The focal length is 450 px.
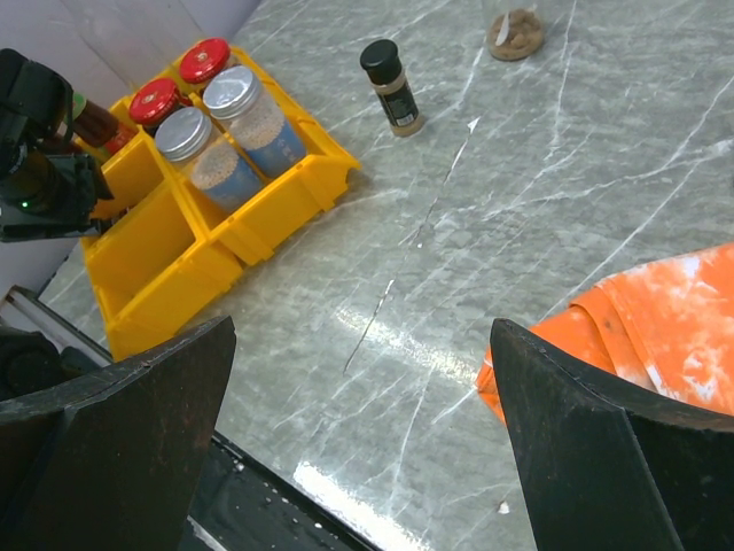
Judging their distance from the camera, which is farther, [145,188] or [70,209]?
[145,188]

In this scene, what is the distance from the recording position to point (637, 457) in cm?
6.4

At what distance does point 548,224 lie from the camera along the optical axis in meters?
0.422

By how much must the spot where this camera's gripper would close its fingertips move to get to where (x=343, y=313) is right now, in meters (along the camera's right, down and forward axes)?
(-0.027, 0.023, 0.307)

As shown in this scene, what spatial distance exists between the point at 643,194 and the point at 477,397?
0.236 meters

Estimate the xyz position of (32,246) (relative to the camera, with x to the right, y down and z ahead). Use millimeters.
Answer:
(-520, -41, 676)

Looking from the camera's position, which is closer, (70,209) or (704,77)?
(704,77)

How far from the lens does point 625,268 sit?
0.379m

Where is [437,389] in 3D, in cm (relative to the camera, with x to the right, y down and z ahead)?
(5.4, 10.1, 39.0)

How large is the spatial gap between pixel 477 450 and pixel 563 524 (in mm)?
285

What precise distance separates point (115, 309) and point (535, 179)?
1.591ft

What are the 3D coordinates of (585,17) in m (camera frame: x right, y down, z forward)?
(0.246, -0.299, 0.522)

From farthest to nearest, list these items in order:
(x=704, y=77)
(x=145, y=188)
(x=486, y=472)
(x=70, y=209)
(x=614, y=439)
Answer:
1. (x=145, y=188)
2. (x=70, y=209)
3. (x=704, y=77)
4. (x=486, y=472)
5. (x=614, y=439)

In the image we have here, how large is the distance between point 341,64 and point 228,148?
0.273 meters

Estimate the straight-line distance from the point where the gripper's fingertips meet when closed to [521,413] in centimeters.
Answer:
5.7

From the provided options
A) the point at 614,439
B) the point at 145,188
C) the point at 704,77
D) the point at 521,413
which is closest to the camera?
the point at 614,439

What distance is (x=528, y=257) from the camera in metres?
0.414

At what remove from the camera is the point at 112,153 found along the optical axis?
610 millimetres

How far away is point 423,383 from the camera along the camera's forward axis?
39.6 cm

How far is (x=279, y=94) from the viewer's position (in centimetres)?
59.0

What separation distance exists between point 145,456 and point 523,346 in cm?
9.2

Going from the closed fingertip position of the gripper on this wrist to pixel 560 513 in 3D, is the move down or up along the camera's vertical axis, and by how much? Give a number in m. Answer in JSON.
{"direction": "down", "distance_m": 0.031}

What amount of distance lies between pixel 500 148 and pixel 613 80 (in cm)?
13.6

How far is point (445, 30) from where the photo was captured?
23.54 inches

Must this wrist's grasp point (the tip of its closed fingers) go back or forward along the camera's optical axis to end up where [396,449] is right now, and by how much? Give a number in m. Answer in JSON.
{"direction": "forward", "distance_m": 0.230}

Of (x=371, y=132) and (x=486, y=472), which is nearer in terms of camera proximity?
(x=486, y=472)

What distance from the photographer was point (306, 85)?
2.124 ft
